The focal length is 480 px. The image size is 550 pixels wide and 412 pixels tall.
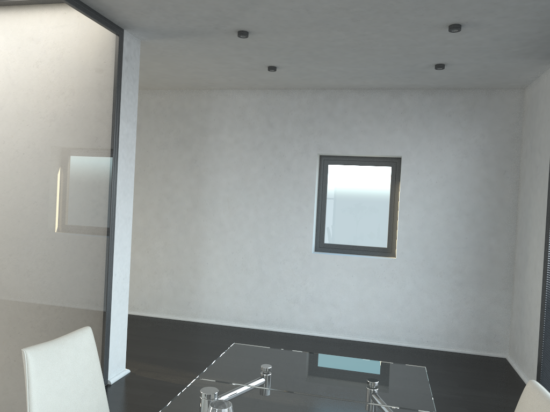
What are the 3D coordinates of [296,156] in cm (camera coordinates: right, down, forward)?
(24, -55, 528)

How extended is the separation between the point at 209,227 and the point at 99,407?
380 cm

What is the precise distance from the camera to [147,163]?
5.69 m

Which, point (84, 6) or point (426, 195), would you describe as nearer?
point (84, 6)

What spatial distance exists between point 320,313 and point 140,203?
2478 millimetres

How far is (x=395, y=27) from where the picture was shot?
10.7ft

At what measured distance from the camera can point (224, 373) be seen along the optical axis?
6.59 ft

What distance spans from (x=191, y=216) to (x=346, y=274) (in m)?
1.90

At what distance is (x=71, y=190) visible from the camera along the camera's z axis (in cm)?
311

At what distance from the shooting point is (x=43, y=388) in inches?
60.6

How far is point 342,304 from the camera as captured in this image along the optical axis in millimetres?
5171

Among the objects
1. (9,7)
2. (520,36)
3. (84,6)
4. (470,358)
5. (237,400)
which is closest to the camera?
(237,400)

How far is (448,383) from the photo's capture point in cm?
401

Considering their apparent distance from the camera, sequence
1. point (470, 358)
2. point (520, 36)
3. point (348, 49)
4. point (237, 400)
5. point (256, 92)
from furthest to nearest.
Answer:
point (256, 92), point (470, 358), point (348, 49), point (520, 36), point (237, 400)

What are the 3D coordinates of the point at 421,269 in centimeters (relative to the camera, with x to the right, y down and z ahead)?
(153, 67, 499)

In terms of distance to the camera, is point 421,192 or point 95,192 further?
point 421,192

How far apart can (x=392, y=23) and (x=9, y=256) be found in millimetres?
2774

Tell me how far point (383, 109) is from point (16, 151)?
3.63 metres

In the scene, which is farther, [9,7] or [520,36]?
[520,36]

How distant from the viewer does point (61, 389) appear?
160cm

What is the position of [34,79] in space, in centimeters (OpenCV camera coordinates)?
(-138, -73, 273)

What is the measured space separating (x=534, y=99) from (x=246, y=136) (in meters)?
2.91

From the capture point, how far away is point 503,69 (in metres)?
4.12
